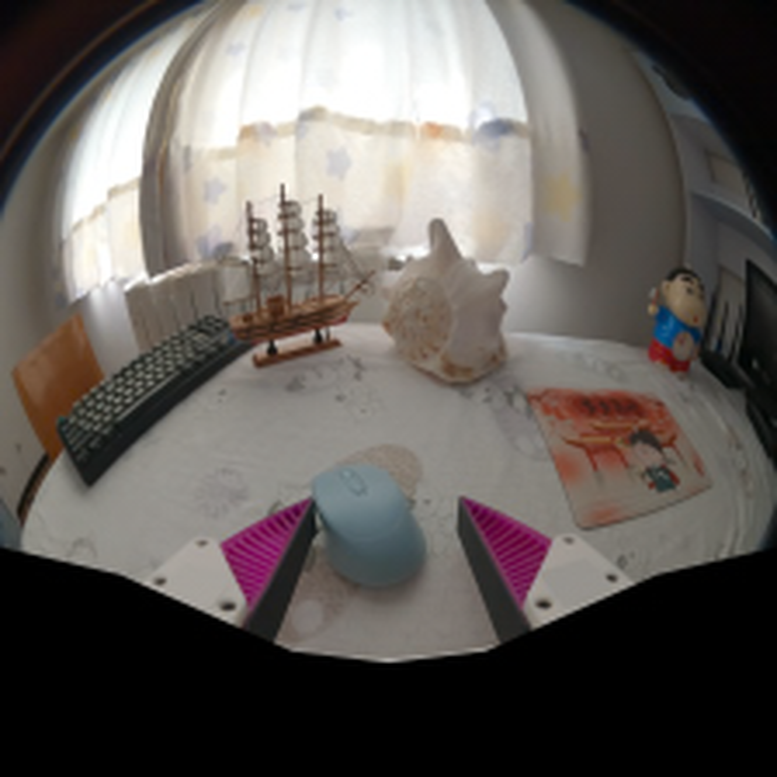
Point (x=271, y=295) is 3.7 inches above the table.
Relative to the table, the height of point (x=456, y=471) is 0.0 inches.
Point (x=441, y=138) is 14.3 inches above the table.
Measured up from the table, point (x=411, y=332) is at 1.6 inches.
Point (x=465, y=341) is 1.9 inches above the table.
